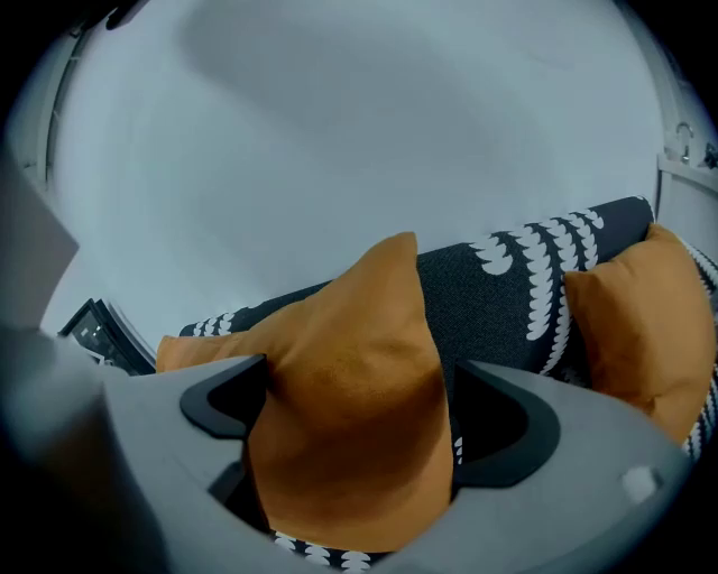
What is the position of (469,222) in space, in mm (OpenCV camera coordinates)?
(162, -90, 217)

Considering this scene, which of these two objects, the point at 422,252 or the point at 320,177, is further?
the point at 422,252

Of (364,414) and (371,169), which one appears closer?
(364,414)

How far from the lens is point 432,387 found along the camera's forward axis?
0.084m

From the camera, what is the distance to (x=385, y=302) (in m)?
0.096

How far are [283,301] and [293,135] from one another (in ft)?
0.820

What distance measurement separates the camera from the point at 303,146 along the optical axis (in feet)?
0.589

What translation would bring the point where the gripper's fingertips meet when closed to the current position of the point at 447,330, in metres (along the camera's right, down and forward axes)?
(0.110, 0.002, 0.077)

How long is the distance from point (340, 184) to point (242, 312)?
0.952 feet

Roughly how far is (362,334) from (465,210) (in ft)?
0.763

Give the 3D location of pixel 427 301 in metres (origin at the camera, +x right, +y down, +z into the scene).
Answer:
(0.082, 0.022, 0.195)

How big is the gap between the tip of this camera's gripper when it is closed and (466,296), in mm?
163

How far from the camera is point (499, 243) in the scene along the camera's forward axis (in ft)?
0.617

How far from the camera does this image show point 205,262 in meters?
0.269

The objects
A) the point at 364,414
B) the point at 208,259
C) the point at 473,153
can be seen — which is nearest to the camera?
the point at 364,414

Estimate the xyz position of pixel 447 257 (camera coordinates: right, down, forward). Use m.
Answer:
(0.116, -0.035, 0.210)

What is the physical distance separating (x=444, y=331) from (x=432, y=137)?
0.244 metres

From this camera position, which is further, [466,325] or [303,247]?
[303,247]

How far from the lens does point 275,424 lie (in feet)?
0.283

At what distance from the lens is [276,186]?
0.206m

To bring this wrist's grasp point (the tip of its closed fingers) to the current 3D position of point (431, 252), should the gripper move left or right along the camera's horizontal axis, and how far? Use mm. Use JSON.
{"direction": "right", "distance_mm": 108}

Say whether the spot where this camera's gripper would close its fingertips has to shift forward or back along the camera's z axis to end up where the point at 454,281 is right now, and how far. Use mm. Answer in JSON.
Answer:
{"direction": "forward", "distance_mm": 87}

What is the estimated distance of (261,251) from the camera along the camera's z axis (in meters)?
0.255

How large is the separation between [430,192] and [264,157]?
0.769ft

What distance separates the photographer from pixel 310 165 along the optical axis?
0.192 m

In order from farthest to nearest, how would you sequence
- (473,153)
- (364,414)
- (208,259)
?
1. (208,259)
2. (473,153)
3. (364,414)

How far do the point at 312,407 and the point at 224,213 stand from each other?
0.304 meters
